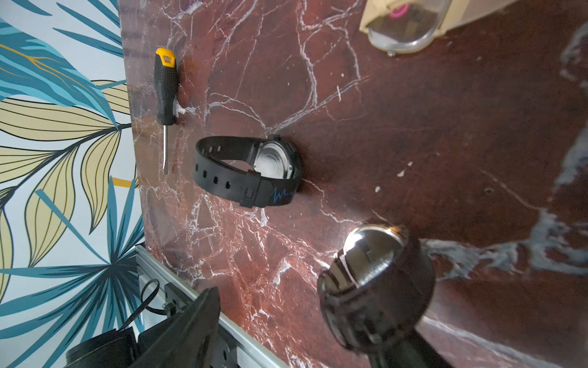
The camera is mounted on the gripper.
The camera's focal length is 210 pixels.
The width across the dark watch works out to 7.0 centimetres.
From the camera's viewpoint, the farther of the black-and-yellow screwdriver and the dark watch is the black-and-yellow screwdriver.
